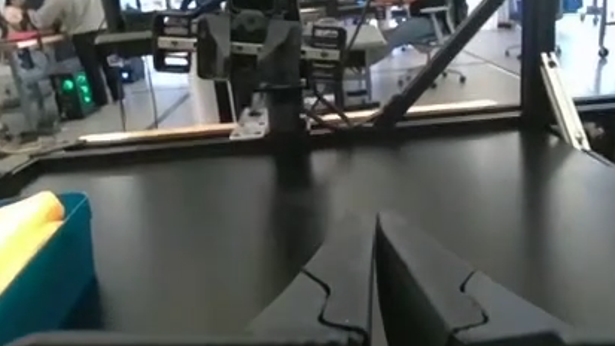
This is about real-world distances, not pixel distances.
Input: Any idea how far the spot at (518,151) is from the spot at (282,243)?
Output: 336 millimeters
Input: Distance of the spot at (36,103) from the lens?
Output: 4259 millimeters
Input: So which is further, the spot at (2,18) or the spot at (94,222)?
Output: the spot at (2,18)
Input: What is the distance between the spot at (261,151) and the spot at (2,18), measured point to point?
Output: 4086 millimeters
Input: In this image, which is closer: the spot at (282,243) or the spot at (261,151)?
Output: the spot at (282,243)
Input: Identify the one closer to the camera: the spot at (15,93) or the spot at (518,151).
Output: the spot at (518,151)
